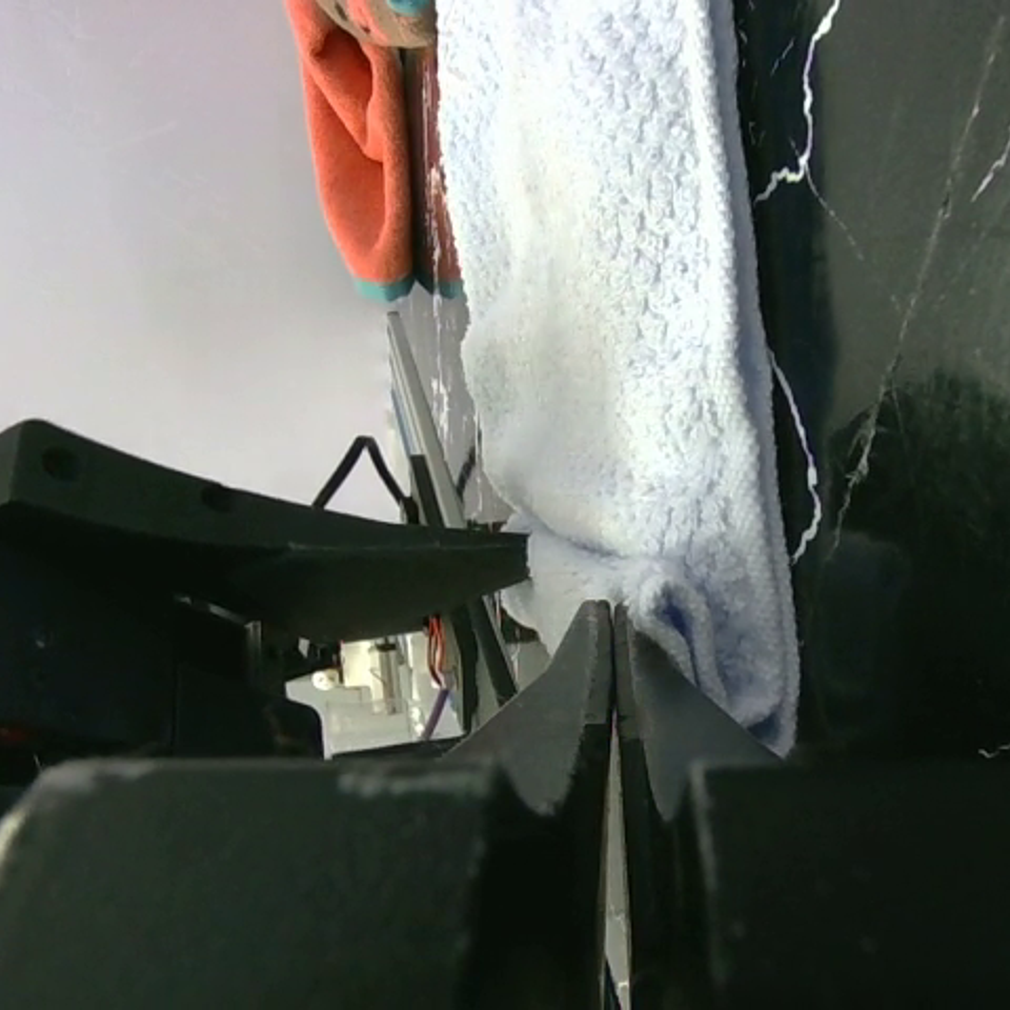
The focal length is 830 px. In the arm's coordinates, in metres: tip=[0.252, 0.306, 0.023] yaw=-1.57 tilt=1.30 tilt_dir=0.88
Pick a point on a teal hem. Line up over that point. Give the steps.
Teal hem: pixel (373, 289)
Where the gripper would land: (695, 610)
Offset right in the image ≈ -0.402 m
Offset up in the image ≈ 0.080 m
Image right, in the arm's axes = (cos(yaw), sin(yaw)) = (cos(-1.57), sin(-1.57)) = (0.001, -1.000)
Image up, in the arm's axes = (-sin(yaw), cos(yaw)) = (1.000, 0.001)
Move = offset right × image right + offset up × image up = -0.402 × (0.001, -1.000) + 0.080 × (1.000, 0.001) = (0.080, 0.402) m
New position = tip + move = (0.252, 0.306) + (0.080, 0.402) = (0.332, 0.708) m
Length of the move = √(0.080² + 0.402²) = 0.410 m
Lined up before moving (within 0.02 m)? 0.410 ≥ 0.02, so no
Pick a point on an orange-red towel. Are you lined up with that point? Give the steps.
Orange-red towel: pixel (350, 74)
Where the gripper would land: (695, 610)
Offset right in the image ≈ -0.399 m
Offset up in the image ≈ 0.199 m
Image right, in the arm's axes = (cos(yaw), sin(yaw)) = (cos(-1.57), sin(-1.57)) = (0.001, -1.000)
Image up, in the arm's axes = (-sin(yaw), cos(yaw)) = (1.000, 0.001)
Move = offset right × image right + offset up × image up = -0.399 × (0.001, -1.000) + 0.199 × (1.000, 0.001) = (0.199, 0.399) m
New position = tip + move = (0.252, 0.306) + (0.199, 0.399) = (0.451, 0.705) m
Length of the move = √(0.199² + 0.399²) = 0.446 m
Lined up (within 0.02 m)? 0.446 ≥ 0.02, so no
